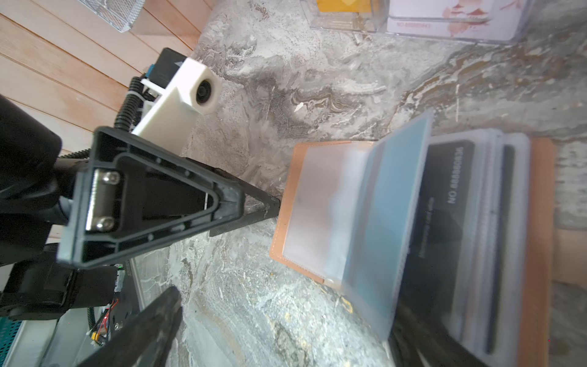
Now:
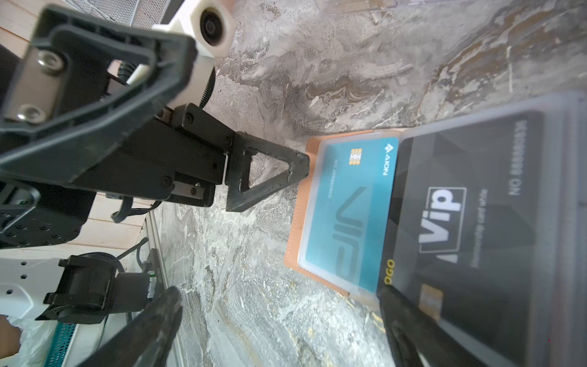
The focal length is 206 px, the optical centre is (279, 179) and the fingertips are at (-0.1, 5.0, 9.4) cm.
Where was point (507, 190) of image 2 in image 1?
[447, 199]
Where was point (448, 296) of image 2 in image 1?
[403, 282]
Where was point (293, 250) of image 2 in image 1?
[278, 244]
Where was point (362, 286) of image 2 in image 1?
[334, 274]
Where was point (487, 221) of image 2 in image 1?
[432, 222]
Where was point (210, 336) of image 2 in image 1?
[187, 326]
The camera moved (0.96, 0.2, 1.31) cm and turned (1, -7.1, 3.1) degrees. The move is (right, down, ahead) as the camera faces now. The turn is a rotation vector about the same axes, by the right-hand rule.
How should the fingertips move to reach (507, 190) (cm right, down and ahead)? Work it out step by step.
Match in image 1: (447, 199)
Lens distortion: small
With the camera's turn undone = (447, 199) rotated by (-1, 7.1, -3.1) degrees = (496, 194)
Parallax in x = 496 - 507 = -11 px
Pixels from centre = 496 - 279 = 217 px
Depth = (focal length × move right - pixels from centre × move ahead) / parallax = (206 × 0.96 - 217 × 1.31) / (-11) = (197.76 - 284.27) / (-11) = -86.51 / (-11) = 7.9 cm
Right of the camera = (x - centre x) × depth / focal length = (507 - 279) × 7.9 / 206 = 8.7 cm
Down from the camera = (y - centre y) × depth / focal length = (190 - 179) × 7.9 / 206 = 0.4 cm
Offset = (right, down, depth) - fingertips = (8.7, 0.4, 7.9) - (-0.1, 5.0, 9.4) = (8.8, -4.6, -1.5) cm
Would closing now pinch that exact spot? no
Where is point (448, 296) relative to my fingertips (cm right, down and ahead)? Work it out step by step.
Match in image 1: (403, 282)
Lens distortion: small, but non-square pixels can throw off triangulation
Depth by eye ≈ 8.1 cm
Right of the camera ≈ 6.7 cm
Down from the camera ≈ 4.3 cm
Offset = (right, down, depth) - fingertips = (6.7, 4.3, 8.1) - (-0.1, 5.0, 9.4) = (6.8, -0.7, -1.3) cm
Would closing now pinch that exact spot? no
